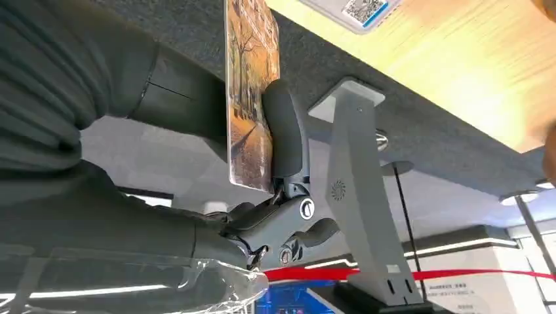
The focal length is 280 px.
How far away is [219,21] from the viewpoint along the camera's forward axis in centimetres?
111.6

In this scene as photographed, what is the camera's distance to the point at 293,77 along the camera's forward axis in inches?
54.17
